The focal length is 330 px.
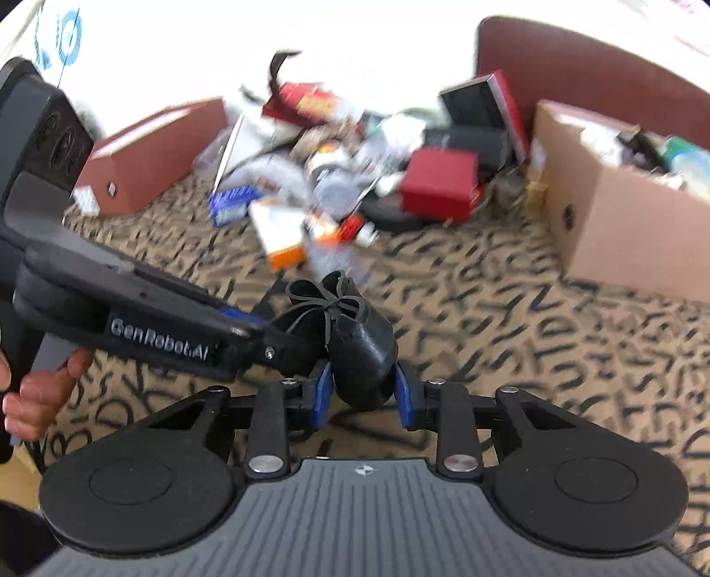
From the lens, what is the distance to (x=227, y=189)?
0.37 meters

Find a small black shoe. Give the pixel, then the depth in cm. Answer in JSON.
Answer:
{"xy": [361, 337], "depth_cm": 12.0}

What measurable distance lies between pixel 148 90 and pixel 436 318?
0.80m

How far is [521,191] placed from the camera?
316 millimetres

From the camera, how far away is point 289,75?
0.47 metres

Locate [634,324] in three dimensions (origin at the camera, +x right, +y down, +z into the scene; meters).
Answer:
(0.233, 0.030, 0.214)

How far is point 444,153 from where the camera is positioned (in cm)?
31.8

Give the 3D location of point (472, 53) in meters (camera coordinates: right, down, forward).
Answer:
(0.158, -0.341, 0.374)

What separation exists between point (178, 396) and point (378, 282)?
17.6cm

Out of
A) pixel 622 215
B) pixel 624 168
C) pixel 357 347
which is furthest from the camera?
pixel 622 215

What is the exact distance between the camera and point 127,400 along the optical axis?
186 mm

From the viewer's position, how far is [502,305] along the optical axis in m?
0.24

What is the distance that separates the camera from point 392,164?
1.155ft

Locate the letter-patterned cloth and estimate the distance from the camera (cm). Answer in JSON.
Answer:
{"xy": [554, 337], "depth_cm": 21.5}

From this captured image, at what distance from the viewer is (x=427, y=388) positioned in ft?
0.33

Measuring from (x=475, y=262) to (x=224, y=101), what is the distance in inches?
21.36

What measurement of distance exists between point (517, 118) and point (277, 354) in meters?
0.43

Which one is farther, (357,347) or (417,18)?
(417,18)

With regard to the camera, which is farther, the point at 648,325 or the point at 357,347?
the point at 648,325
